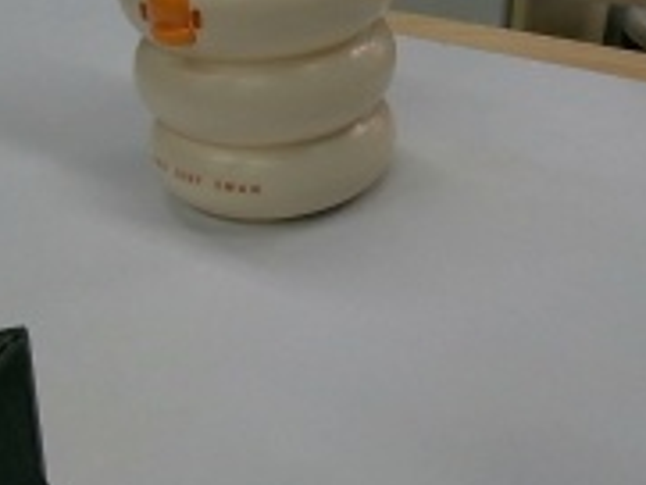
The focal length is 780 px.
Q: Report the depth value at point (x=137, y=172). Answer in inches.
A: 13.8 in
Q: Report the depth value at point (x=208, y=383). Answer in inches.
A: 9.2 in
Q: Report the depth value at point (x=619, y=251). Answer in inches.
A: 11.1 in
Q: Report the depth value at point (x=576, y=436). Answer in inches.
A: 8.2 in
